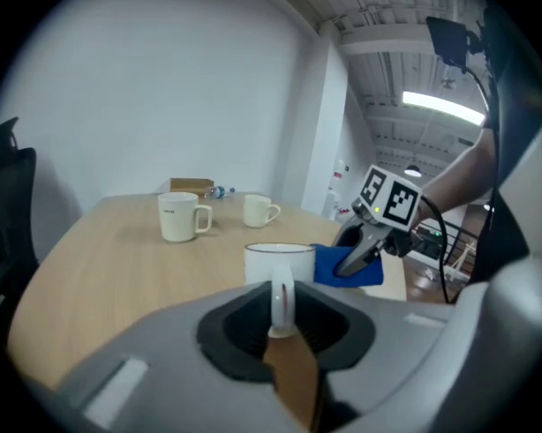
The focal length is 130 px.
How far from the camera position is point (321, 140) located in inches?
41.08

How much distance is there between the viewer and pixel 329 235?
0.45 m

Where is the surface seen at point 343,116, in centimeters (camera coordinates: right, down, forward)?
(118.4, -165.4, 171.7)

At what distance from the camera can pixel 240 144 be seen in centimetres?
83.6

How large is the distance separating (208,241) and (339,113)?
166.2cm

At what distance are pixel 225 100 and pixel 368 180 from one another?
3.010 feet

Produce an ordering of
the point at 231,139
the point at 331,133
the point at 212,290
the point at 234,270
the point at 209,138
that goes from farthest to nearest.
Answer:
the point at 331,133 → the point at 231,139 → the point at 209,138 → the point at 234,270 → the point at 212,290

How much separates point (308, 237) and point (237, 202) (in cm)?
41.5

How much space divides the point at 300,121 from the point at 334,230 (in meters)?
1.05

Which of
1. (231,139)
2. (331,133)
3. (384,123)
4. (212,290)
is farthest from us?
(384,123)

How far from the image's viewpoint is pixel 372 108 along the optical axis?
80.99 inches

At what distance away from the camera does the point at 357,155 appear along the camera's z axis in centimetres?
260.5

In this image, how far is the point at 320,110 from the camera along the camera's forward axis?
90.5 centimetres

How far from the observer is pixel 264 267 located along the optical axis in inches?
4.26

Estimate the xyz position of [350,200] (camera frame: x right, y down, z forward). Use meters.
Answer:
(2.025, -0.413, 3.097)

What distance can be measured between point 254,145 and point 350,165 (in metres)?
2.40

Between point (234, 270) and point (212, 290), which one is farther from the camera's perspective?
point (234, 270)

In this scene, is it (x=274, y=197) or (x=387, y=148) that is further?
(x=387, y=148)

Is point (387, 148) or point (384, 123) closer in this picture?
point (384, 123)

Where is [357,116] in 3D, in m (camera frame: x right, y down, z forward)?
(1.746, -2.063, 2.050)

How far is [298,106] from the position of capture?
3.333ft

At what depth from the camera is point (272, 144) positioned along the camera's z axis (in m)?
1.01

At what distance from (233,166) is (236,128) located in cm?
25.5
